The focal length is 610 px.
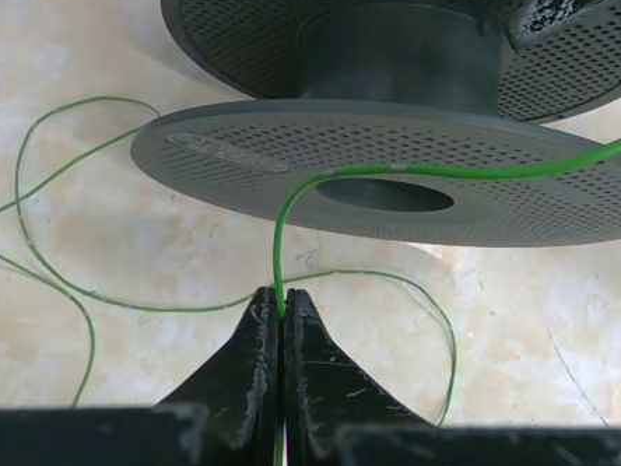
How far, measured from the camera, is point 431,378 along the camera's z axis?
34.3 cm

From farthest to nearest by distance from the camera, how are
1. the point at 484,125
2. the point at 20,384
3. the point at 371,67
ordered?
the point at 20,384 → the point at 371,67 → the point at 484,125

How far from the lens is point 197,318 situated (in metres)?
0.32

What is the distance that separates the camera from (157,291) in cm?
32.0

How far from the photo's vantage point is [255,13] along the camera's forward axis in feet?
0.67

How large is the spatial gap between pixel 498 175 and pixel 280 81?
10.5cm

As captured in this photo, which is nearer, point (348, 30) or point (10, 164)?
point (348, 30)

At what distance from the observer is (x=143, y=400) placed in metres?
0.31

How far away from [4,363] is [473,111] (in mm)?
257

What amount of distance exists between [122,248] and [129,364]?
0.06 metres

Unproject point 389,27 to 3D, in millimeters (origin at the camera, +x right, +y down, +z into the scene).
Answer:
(24, -62, 182)

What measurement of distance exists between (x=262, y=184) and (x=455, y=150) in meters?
0.07

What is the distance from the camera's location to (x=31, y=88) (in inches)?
12.56

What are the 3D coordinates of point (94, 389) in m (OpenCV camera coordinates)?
(-0.112, 0.081, 0.308)

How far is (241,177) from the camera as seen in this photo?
20.8 cm

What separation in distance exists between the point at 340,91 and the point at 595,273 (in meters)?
0.26

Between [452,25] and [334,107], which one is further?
[452,25]

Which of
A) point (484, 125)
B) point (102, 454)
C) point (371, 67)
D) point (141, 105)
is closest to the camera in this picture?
point (102, 454)

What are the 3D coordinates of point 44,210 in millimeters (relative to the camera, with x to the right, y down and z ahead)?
(-141, -12, 313)

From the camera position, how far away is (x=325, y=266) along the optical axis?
33.9cm

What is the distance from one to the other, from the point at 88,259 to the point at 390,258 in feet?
0.54

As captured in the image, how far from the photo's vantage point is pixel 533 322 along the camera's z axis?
14.12 inches

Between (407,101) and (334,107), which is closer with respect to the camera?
(334,107)
